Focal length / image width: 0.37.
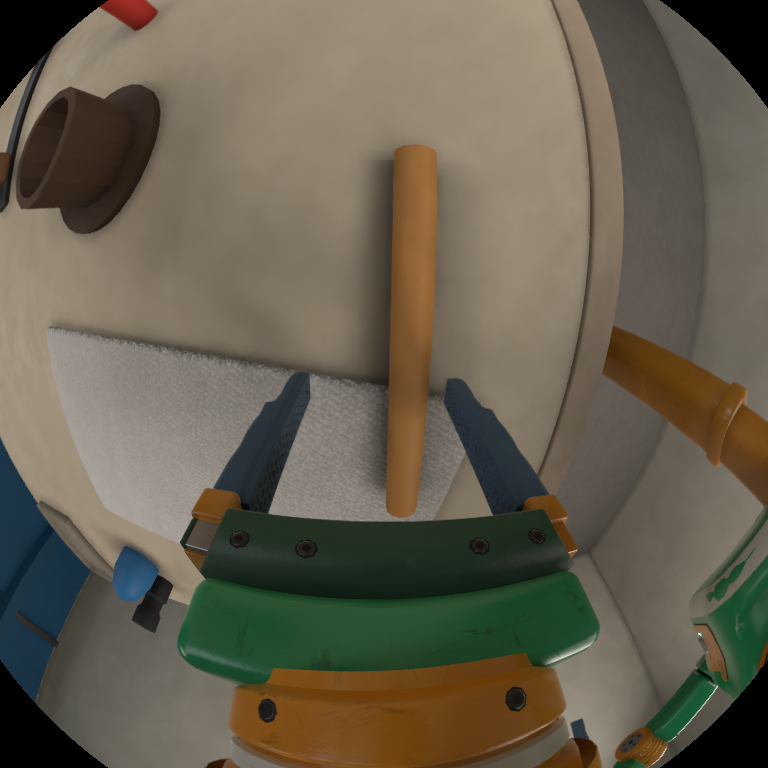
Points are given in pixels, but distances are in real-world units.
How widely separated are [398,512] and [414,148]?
0.824ft

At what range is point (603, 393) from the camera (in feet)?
3.671

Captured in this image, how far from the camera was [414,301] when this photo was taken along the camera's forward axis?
0.506ft

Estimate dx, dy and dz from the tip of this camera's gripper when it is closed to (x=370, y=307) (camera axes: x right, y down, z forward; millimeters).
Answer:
(-6, -54, 18)

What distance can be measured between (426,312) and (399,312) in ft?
0.051

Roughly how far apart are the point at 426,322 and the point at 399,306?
0.018 metres

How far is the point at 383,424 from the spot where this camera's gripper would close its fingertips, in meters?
0.051

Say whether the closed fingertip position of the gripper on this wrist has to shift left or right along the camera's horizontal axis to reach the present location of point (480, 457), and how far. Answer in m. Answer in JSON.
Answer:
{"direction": "right", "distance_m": 0.043}

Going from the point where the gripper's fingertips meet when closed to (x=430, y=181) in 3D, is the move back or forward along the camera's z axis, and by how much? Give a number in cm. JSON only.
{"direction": "back", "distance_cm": 3.7}

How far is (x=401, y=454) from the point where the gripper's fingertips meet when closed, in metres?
0.053

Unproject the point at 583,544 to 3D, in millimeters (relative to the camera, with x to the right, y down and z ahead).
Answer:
(1723, 1386, 1761)

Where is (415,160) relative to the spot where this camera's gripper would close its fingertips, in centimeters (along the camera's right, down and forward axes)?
(2.1, -12.7, -4.4)

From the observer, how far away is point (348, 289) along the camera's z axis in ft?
0.592

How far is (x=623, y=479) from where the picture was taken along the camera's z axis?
1.435 m

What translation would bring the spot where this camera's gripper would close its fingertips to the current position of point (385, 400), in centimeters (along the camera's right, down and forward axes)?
(0.4, 0.9, 3.4)

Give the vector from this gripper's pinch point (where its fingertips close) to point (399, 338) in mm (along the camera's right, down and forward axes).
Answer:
(12, -29, -4)

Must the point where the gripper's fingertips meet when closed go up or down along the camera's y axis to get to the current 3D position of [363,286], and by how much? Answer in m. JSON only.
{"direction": "up", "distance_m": 0.067}

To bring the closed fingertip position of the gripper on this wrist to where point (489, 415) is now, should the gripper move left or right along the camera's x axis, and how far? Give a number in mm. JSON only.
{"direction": "right", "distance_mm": 53}

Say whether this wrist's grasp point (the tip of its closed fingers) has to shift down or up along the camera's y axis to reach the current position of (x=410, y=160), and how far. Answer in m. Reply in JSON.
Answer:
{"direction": "up", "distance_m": 0.128}

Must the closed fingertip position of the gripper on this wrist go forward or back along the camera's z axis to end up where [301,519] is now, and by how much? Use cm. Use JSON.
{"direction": "back", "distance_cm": 11.0}
